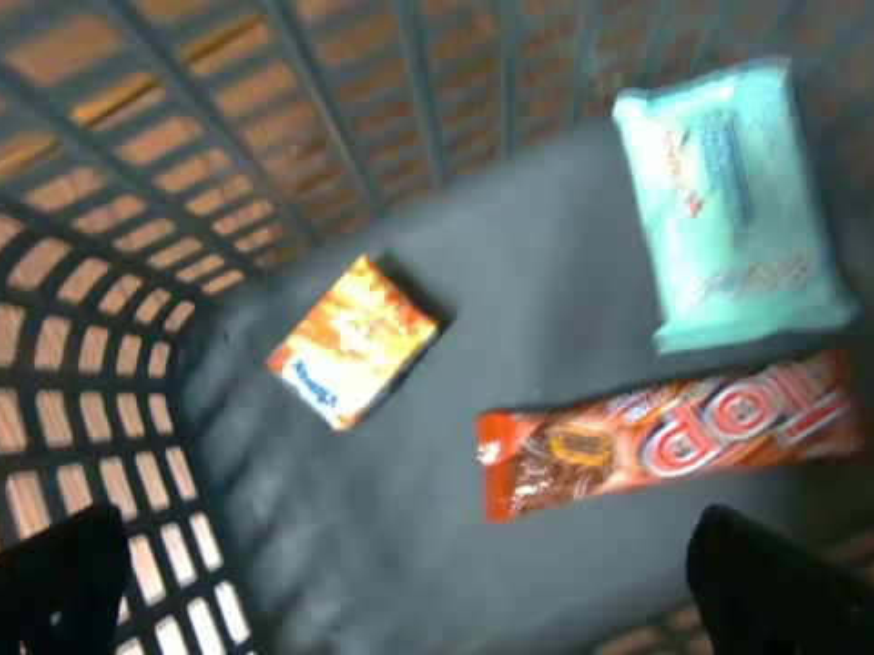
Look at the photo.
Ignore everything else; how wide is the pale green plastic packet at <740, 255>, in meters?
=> About 0.078 m.
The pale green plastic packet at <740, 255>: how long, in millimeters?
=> About 132 mm.
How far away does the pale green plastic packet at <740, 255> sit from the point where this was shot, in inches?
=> About 10.8 in.
